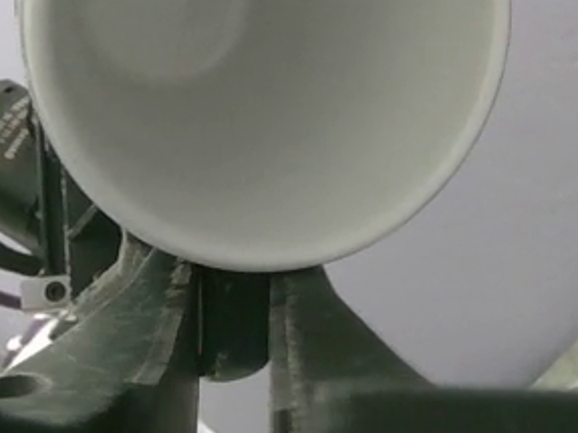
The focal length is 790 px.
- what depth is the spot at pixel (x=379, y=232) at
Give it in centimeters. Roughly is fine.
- Approximately 12 centimetres
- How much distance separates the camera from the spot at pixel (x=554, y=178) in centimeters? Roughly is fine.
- Approximately 81 centimetres
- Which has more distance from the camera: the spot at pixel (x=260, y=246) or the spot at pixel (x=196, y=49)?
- The spot at pixel (x=196, y=49)
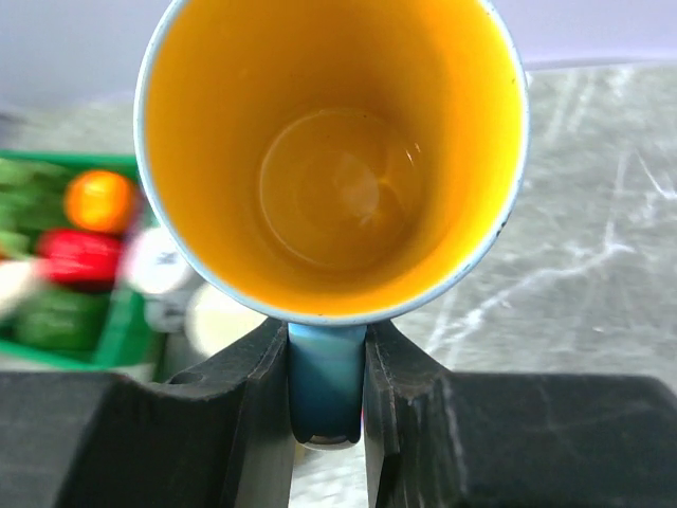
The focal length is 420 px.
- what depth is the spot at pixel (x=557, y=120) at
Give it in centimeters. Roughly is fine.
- Approximately 42 centimetres
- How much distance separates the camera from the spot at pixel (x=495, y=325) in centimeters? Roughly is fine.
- Approximately 38 centimetres
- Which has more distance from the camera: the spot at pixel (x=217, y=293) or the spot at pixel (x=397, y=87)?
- The spot at pixel (x=217, y=293)
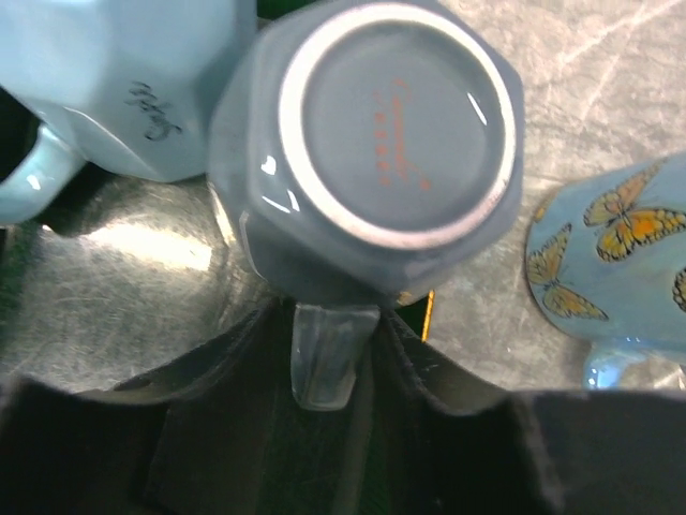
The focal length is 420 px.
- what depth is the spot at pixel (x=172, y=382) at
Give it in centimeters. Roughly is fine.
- Approximately 8 centimetres
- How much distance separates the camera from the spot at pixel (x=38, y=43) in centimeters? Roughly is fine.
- Approximately 8 centimetres
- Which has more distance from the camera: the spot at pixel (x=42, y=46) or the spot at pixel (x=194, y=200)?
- The spot at pixel (x=194, y=200)
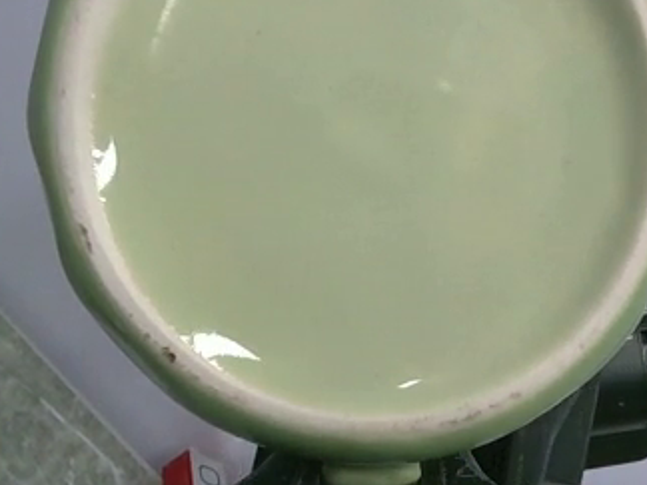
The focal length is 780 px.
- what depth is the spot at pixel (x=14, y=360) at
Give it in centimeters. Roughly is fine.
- Approximately 76 centimetres
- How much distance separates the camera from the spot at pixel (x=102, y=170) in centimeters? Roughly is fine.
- Approximately 9 centimetres
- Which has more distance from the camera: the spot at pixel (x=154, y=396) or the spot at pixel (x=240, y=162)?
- The spot at pixel (x=154, y=396)
